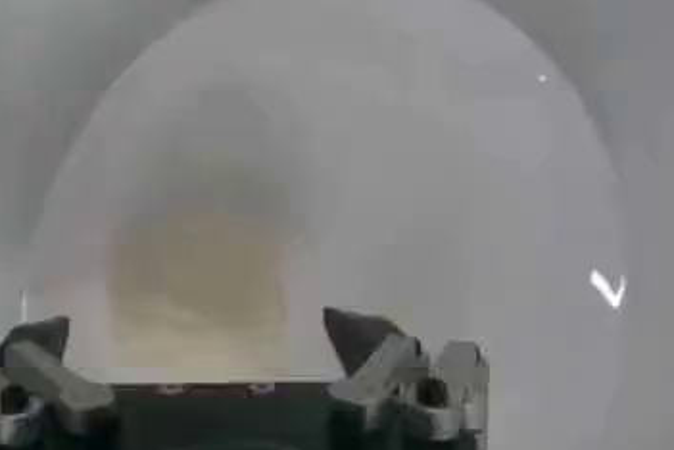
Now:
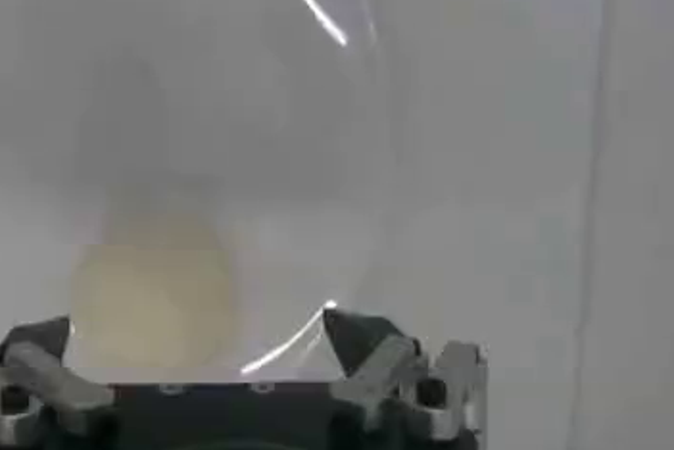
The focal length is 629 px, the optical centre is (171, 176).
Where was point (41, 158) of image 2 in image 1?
[292, 319]
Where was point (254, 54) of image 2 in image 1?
[499, 233]
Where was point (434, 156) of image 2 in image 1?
[650, 343]
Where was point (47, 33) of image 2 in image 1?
[315, 198]
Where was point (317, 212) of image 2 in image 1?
[538, 394]
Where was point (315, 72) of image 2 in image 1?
[555, 255]
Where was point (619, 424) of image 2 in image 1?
out of view
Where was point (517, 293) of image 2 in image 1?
out of view
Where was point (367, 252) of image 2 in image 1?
[584, 441]
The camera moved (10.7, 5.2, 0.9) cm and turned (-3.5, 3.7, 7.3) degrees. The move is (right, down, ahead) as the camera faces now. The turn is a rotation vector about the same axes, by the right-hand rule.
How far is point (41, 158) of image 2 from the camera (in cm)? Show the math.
Same point in image 1: (292, 319)
Lens distortion: small
With the camera's turn undone = (292, 319) rotated by (3.5, -3.7, -7.3) degrees = (264, 264)
Disparity in x = 264 − 41 = 223 px
Pixels from centre = 264 − 171 = 93 px
Depth = (focal length × move right − pixels from centre × move ahead) / disparity = (629 × 10.7 − 93 × 0.9) / 223 = (6730.3 − 83.7) / 223 = 6646.6 / 223 = 29.8 cm
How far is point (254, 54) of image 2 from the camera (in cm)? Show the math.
Same point in image 1: (499, 233)
Lens distortion: small
With the camera's turn undone = (499, 233) rotated by (3.5, -3.7, -7.3) degrees = (451, 155)
Disparity in x = 451 − 254 = 197 px
Pixels from centre = 451 − 171 = 280 px
Depth = (focal length × move right − pixels from centre × move ahead) / disparity = (629 × 10.7 − 280 × 0.9) / 197 = (6730.3 − 252) / 197 = 6478.3 / 197 = 32.9 cm
